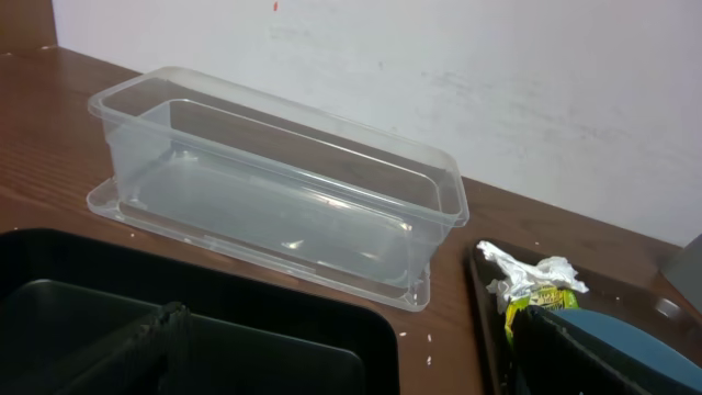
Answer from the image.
**Question:** the black tray located at (274, 318) vs the napkin located at (528, 269), which is further away
Return JSON.
**Answer:** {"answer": "napkin"}

**Question:** Can you see whether the spot at (467, 284) or the spot at (93, 320) is farther from the camera? Return JSON.
**Answer:** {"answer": "spot at (467, 284)"}

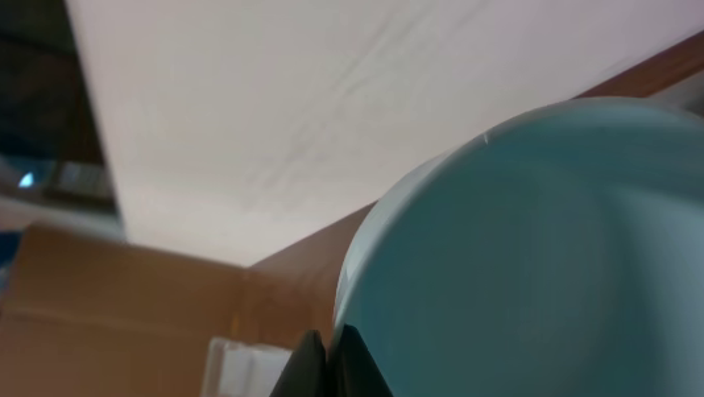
**Question:** the spot at (53, 98) vs the pale-blue cup located at (564, 261), which is further away
Return JSON.
**Answer:** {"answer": "spot at (53, 98)"}

**Question:** Can you see whether the spot at (426, 1) or the spot at (613, 269) is farther from the camera? Return JSON.
**Answer:** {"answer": "spot at (426, 1)"}

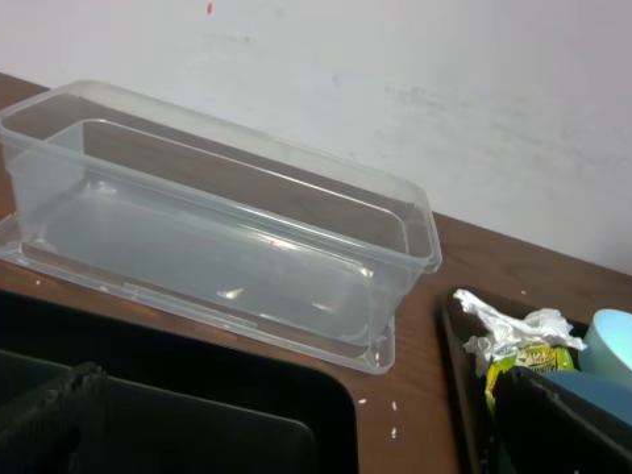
**Question:** the spot at (472, 262) vs the black tray located at (142, 394), which is further away
Return JSON.
**Answer:** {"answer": "spot at (472, 262)"}

**Question:** Can you see whether the spot at (23, 281) or the spot at (553, 261) is farther from the camera? Return JSON.
**Answer:** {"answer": "spot at (553, 261)"}

